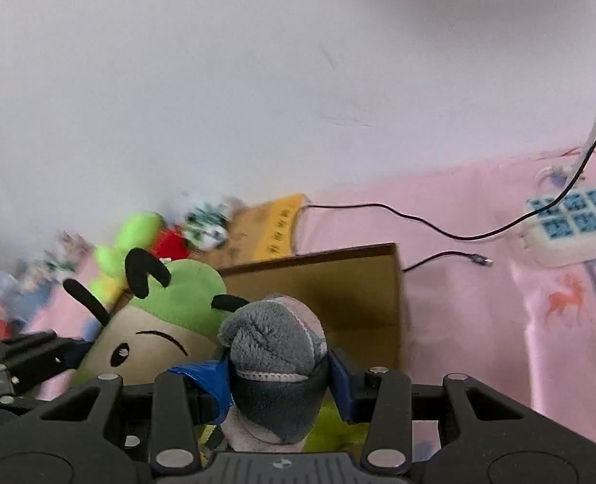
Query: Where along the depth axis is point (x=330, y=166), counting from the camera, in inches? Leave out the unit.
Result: 22.3
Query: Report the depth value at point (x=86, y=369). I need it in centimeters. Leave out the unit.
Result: 16.0
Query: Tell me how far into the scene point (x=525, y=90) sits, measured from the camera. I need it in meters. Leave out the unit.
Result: 0.415
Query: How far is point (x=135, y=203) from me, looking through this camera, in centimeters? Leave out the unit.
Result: 67.7
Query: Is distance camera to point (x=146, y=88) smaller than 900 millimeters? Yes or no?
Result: Yes
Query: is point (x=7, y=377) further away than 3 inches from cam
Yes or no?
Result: Yes
